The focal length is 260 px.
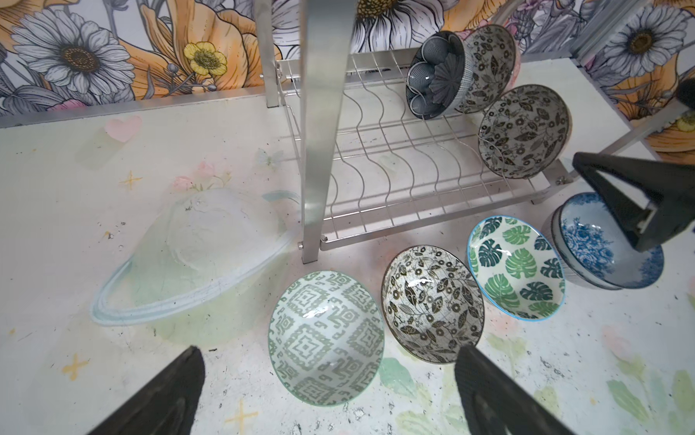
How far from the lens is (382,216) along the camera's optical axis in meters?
0.392

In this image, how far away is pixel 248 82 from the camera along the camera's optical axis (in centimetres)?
46.8

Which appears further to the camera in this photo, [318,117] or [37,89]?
[37,89]

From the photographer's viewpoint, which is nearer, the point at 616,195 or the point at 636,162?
the point at 636,162

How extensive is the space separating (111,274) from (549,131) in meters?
0.605

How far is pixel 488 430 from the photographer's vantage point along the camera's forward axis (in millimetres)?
86

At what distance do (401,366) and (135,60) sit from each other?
55.4 cm

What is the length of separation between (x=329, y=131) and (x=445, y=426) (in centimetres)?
32.9

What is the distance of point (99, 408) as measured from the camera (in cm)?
25.4

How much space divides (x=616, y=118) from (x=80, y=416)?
0.951m

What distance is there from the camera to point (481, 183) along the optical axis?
0.442 meters

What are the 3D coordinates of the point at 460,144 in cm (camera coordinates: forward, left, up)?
(46.9, -19.6, 12.0)

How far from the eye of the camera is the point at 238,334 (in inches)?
11.90

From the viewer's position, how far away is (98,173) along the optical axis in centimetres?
34.8

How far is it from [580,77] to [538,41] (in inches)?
4.56

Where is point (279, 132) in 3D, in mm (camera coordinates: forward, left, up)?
(423, 114, 131)

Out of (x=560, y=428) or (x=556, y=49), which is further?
(x=556, y=49)

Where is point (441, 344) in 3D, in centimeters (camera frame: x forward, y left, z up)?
(30.6, -10.6, -13.5)

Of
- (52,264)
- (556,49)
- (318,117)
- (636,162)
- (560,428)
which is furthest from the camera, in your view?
(556,49)

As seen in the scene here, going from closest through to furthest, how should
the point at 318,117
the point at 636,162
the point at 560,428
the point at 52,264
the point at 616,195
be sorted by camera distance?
the point at 560,428 < the point at 318,117 < the point at 636,162 < the point at 616,195 < the point at 52,264

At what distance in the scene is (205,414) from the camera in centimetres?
26.8

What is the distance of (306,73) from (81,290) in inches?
14.73

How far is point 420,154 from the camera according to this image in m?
0.447
